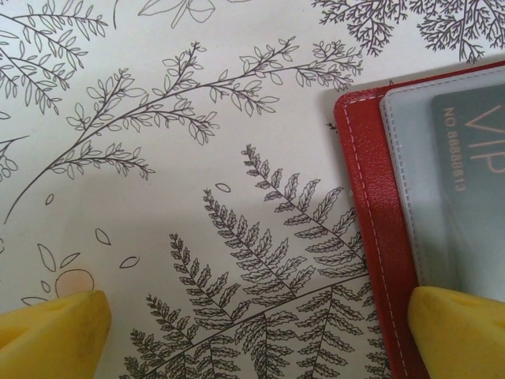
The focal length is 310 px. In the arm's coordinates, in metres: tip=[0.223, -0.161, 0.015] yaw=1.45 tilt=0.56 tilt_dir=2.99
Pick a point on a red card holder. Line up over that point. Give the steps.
Red card holder: at (378, 197)
Spot straight below the gripper: (260, 299)
Error right in the image ≈ 0.038 m
Error up in the image ≈ 0.031 m
Image right, in the arm's axes = (cos(yaw), sin(yaw)) = (cos(1.45), sin(1.45)) = (0.121, 0.993)
Image up, in the arm's axes = (-sin(yaw), cos(yaw)) = (-0.993, 0.121)
Move = error right × image right + error up × image up = 0.038 × (0.121, 0.993) + 0.031 × (-0.993, 0.121) = (-0.026, 0.041) m
Goal = tip + move = (0.223, -0.161) + (-0.026, 0.041) = (0.197, -0.120) m
Length of the move = √((-0.026)² + 0.041²) = 0.049 m
Lined up before the move (within 0.02 m)? 0.049 ≥ 0.02, so no
